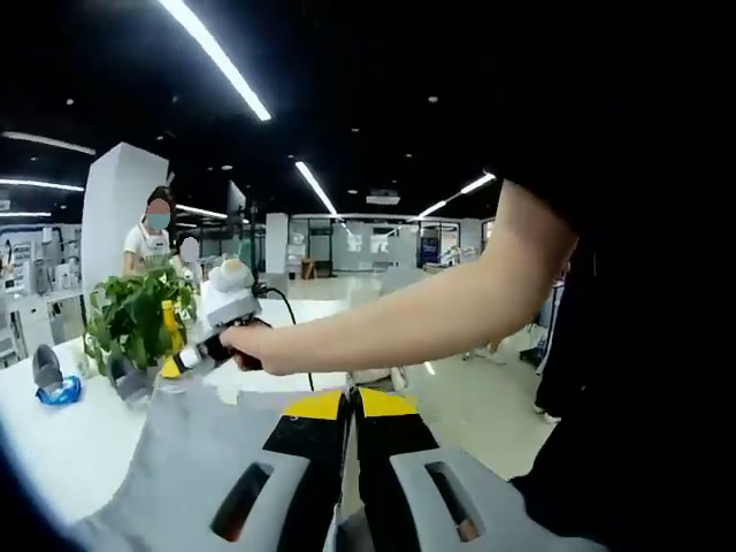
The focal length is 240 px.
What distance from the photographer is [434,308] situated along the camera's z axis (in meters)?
0.19

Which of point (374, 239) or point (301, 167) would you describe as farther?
point (374, 239)

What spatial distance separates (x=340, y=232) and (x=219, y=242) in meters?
2.94

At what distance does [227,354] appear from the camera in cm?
26.0

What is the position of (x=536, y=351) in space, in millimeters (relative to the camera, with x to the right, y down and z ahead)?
(1983, 795, 2097)

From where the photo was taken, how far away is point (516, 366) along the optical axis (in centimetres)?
209.4

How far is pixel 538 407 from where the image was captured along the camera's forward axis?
1.26m

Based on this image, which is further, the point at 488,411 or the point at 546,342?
the point at 546,342

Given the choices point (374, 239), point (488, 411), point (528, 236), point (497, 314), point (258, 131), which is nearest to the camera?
point (528, 236)

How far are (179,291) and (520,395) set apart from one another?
7.604ft

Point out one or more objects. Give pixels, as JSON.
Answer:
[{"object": "grey towel", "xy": [201, 443]}]

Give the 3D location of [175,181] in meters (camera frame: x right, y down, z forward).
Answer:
(-3.436, -1.852, 3.325)

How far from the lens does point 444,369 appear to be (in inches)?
87.63

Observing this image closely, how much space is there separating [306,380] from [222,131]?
3374 millimetres

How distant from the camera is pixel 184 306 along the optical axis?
1.781 ft

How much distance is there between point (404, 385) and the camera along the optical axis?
1016 millimetres

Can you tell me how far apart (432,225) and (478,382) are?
4.44m

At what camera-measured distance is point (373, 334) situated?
0.21m
